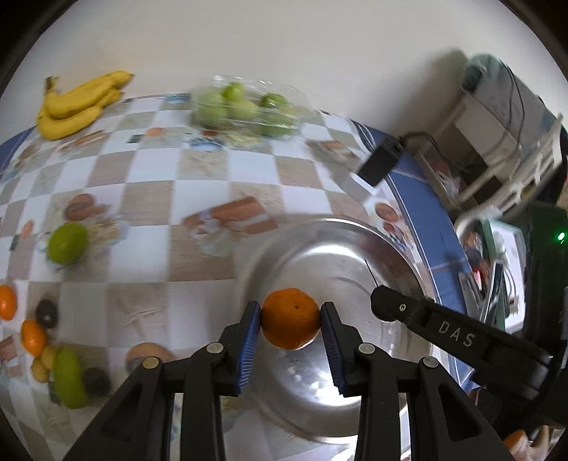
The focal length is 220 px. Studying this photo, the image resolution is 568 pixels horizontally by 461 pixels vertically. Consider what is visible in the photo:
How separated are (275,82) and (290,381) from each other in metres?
0.453

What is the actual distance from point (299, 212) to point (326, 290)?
99mm

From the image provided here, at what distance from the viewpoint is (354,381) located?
0.205 feet

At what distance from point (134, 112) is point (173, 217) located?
260 mm

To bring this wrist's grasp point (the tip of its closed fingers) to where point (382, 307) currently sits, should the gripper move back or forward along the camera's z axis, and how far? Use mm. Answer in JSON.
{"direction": "forward", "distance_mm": 24}

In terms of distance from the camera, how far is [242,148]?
0.279 meters

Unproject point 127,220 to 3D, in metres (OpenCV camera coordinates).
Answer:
(-0.170, -0.032, 0.184)

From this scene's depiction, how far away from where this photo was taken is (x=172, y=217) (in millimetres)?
203

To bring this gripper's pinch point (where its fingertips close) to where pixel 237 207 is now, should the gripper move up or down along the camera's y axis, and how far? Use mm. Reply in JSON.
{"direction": "up", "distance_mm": 82}

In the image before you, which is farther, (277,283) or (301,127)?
(301,127)

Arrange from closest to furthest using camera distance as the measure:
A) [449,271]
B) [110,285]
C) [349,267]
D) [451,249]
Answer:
[110,285] < [349,267] < [449,271] < [451,249]

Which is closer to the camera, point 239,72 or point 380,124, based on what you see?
point 239,72

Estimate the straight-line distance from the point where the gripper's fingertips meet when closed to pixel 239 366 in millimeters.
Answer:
64

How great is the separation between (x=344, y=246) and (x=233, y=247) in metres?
0.125

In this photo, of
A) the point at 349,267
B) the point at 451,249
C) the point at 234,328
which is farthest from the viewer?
the point at 451,249

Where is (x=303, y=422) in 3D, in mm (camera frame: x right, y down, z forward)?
(13, 142, 137)

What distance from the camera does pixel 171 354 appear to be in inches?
5.91

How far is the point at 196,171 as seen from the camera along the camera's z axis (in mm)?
236

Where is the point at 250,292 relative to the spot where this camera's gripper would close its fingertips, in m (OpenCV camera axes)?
(-0.031, 0.000, 0.046)

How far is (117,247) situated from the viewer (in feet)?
0.554

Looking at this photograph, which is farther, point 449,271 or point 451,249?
point 451,249

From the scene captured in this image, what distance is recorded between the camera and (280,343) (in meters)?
0.113

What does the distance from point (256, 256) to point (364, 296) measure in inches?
5.24

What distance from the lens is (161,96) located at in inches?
11.52

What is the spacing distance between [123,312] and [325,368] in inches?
7.72

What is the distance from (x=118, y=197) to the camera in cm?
18.8

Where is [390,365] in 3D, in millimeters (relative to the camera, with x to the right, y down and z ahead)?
(36, 40, 62)
